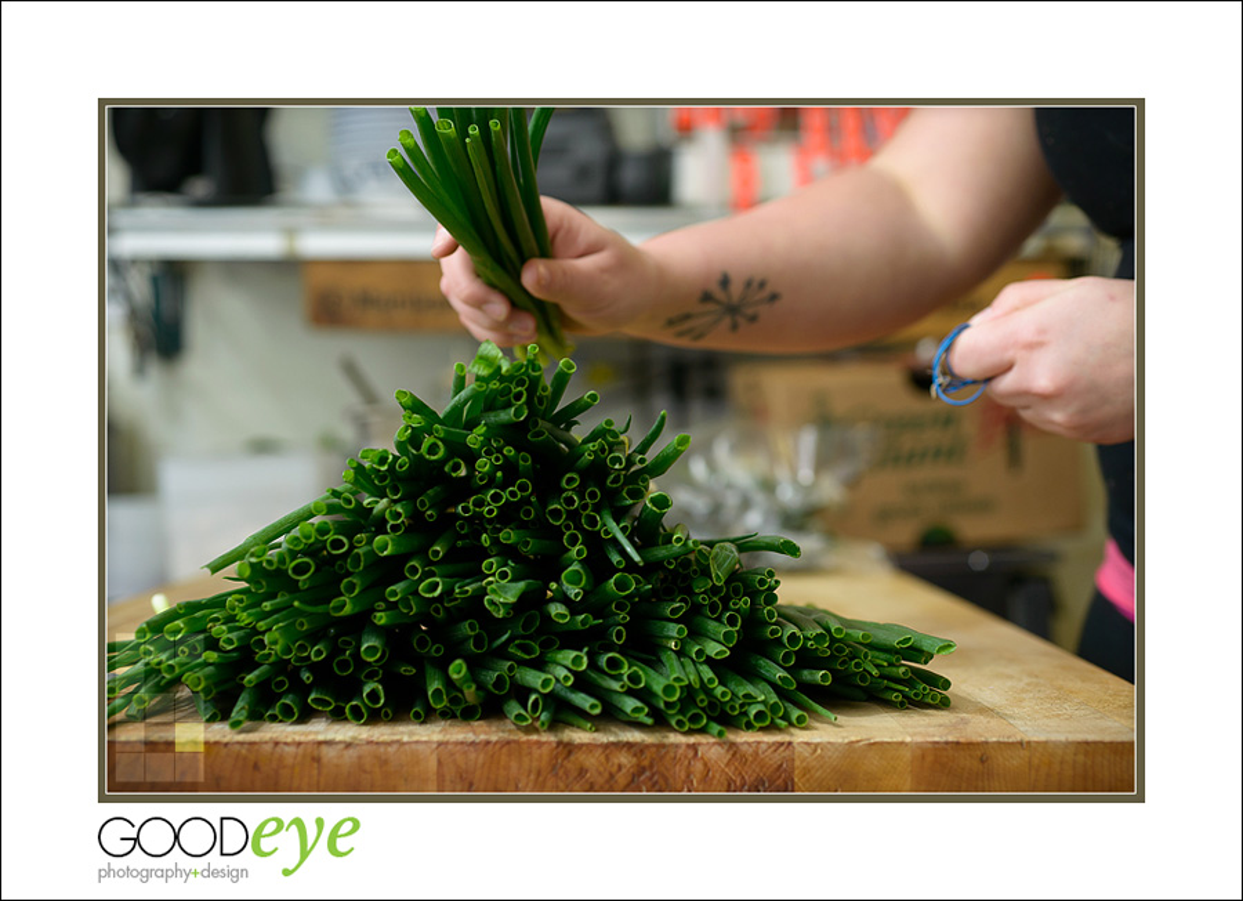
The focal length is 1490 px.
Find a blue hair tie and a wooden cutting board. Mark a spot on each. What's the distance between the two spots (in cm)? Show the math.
Blue hair tie: pixel (949, 376), depth ≈ 87.1 cm
Wooden cutting board: pixel (865, 751), depth ≈ 72.1 cm
Difference across the image ≈ 20.3 cm
Depth difference = 87.1 - 72.1 = 15.0 cm
Distance = √(difference across the image² + depth difference²) = √(20.3² + 15.0²) = 25.2 cm
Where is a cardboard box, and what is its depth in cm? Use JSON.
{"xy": [924, 455], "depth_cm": 196.8}
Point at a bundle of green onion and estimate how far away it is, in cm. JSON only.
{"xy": [508, 592], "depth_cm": 70.7}
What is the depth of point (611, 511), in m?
0.74
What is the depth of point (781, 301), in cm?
102.1
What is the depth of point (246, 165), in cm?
181.1
